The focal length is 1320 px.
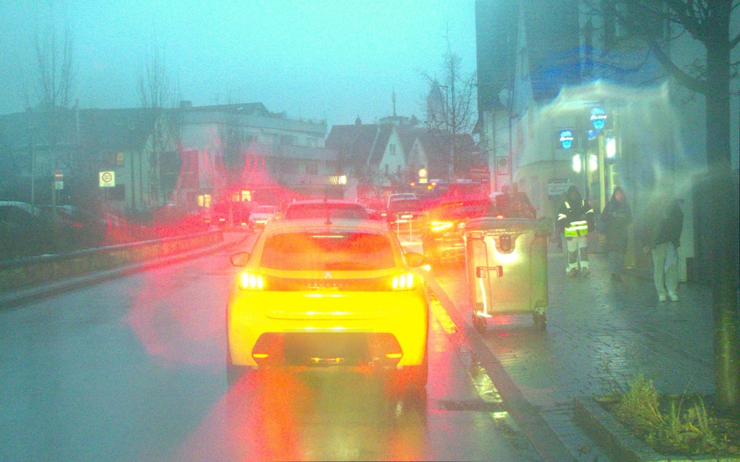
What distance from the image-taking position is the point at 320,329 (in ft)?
34.4

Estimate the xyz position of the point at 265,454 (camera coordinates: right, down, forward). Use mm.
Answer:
(-809, 1803, 10492)

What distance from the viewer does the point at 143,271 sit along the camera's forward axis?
29.8 meters

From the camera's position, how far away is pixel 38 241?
25.3 m

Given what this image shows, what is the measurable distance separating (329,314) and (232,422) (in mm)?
1350

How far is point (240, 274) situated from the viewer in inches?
419

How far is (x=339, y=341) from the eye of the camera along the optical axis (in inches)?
412

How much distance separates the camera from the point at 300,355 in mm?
10393

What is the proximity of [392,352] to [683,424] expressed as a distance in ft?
11.2

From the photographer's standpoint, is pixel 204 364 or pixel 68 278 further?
pixel 68 278

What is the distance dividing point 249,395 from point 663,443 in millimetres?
3958

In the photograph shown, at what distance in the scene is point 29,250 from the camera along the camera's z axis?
2377 cm

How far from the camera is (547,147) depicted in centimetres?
4854

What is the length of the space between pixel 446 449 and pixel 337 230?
2987mm

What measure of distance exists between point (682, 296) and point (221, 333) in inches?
393

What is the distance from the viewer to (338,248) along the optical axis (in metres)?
10.8

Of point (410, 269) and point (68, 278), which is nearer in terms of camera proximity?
point (410, 269)

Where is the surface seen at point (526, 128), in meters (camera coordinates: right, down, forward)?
(7.32, -4.49, 60.70)

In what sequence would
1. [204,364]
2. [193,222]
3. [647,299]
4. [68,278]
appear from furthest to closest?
[193,222] > [68,278] > [647,299] > [204,364]

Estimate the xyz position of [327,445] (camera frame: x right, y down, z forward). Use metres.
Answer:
(-0.32, 1.73, 10.48)

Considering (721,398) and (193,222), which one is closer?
(721,398)

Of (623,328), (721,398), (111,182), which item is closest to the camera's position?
(721,398)

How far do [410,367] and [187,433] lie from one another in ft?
7.17
